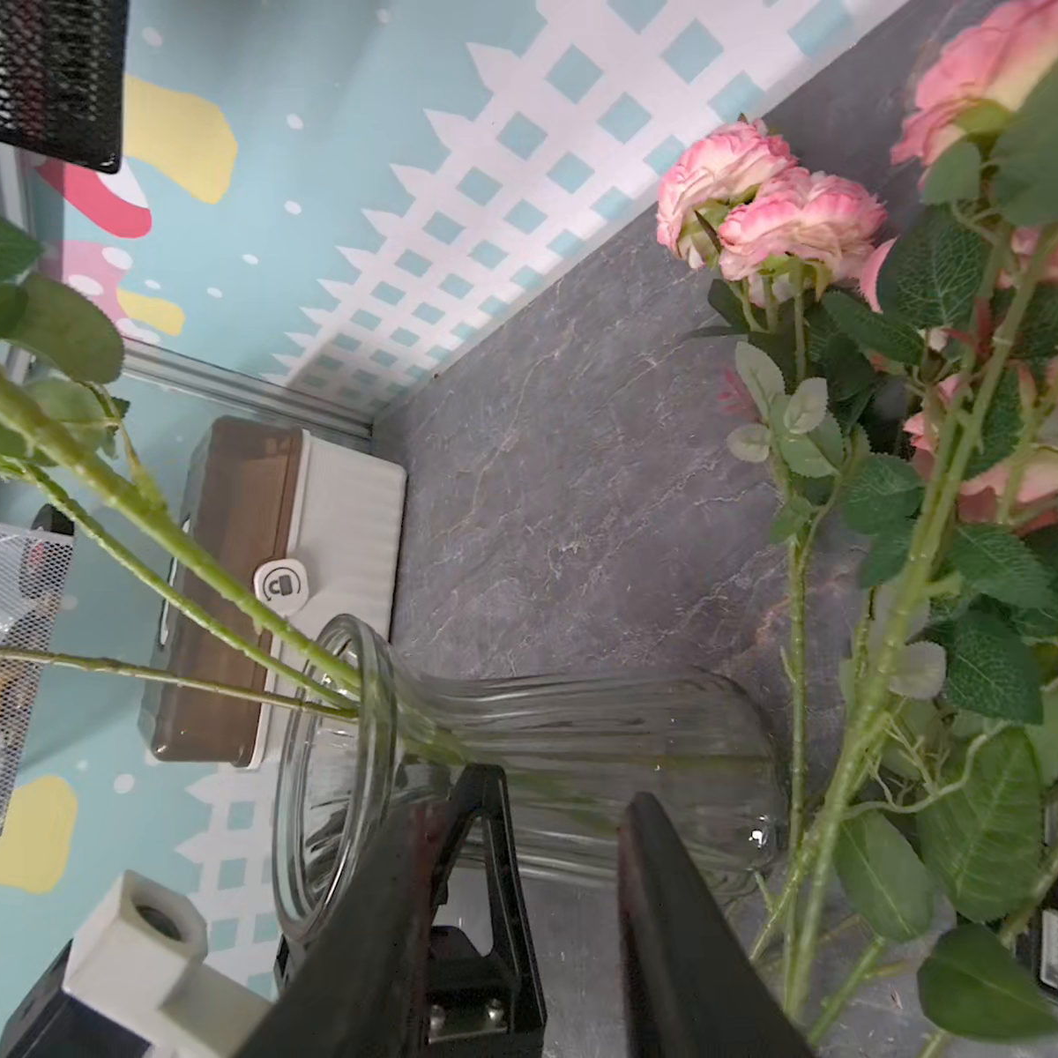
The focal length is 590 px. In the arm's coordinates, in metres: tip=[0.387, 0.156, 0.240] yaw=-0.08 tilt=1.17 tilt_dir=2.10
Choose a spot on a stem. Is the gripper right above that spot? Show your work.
Stem: at (879, 945)
Where the gripper would land: (975, 818)
Error right in the image ≈ -0.047 m
Error up in the image ≈ -0.044 m
Image right, in the arm's axes = (cos(yaw), sin(yaw)) = (cos(-0.08), sin(-0.08)) = (0.997, -0.080)
Image up, in the arm's axes = (-sin(yaw), cos(yaw)) = (0.080, 0.997)
Move = error right · image right + error up · image up = -0.047 · (0.997, -0.080) + (-0.044) · (0.080, 0.997) = (-0.050, -0.040) m
New position = tip + move = (0.387, 0.156) + (-0.050, -0.040) = (0.337, 0.116) m
Distance to move = √((-0.050)² + (-0.040)²) = 0.064 m
Lined up (within 0.02 m)? 0.064 ≥ 0.02, so no
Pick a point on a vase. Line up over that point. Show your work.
Vase: at (592, 740)
Where the gripper would land: (975, 818)
Error right in the image ≈ -0.108 m
Error up in the image ≈ 0.024 m
Image right, in the arm's axes = (cos(yaw), sin(yaw)) = (cos(-0.08), sin(-0.08)) = (0.997, -0.080)
Image up, in the arm's axes = (-sin(yaw), cos(yaw)) = (0.080, 0.997)
Move = error right · image right + error up · image up = -0.108 · (0.997, -0.080) + 0.024 · (0.080, 0.997) = (-0.106, 0.033) m
New position = tip + move = (0.387, 0.156) + (-0.106, 0.033) = (0.281, 0.189) m
Distance to move = √((-0.106)² + 0.033²) = 0.111 m
Lined up already (within 0.02 m)? 0.111 ≥ 0.02, so no
